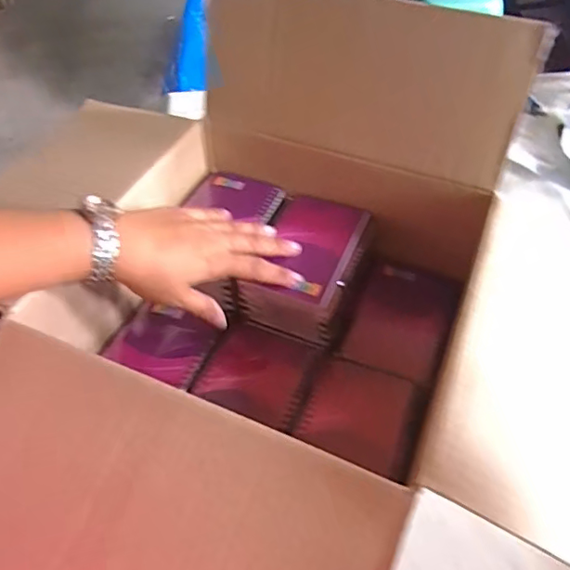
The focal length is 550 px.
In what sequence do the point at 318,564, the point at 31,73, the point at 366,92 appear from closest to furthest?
the point at 318,564, the point at 366,92, the point at 31,73

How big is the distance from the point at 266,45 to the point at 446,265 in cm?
27.5

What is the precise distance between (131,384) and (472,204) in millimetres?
326

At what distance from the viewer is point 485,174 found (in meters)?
0.465

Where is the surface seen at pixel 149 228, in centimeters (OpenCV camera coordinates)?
(-10.8, -4.5, 43.7)

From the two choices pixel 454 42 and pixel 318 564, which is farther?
pixel 454 42

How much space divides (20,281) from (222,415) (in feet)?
0.575

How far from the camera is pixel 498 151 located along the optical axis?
0.451 meters

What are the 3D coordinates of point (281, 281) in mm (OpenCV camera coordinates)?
(-3, -3, 480)

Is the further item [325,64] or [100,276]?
[325,64]

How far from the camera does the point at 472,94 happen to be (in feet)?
1.444

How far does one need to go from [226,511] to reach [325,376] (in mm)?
194

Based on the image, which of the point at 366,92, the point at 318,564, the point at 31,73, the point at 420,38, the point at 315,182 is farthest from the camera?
the point at 31,73

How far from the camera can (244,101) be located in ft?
1.748

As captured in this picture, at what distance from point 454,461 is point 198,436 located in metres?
0.153

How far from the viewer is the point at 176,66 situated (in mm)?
1991

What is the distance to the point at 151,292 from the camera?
0.440m

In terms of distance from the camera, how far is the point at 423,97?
0.463 meters

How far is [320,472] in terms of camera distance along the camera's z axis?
1.049 feet

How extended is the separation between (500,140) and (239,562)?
1.208 ft

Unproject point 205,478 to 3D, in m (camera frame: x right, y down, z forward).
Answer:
(-0.046, 0.113, 0.328)

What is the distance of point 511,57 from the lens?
40.9cm

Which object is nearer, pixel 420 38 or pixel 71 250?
pixel 71 250
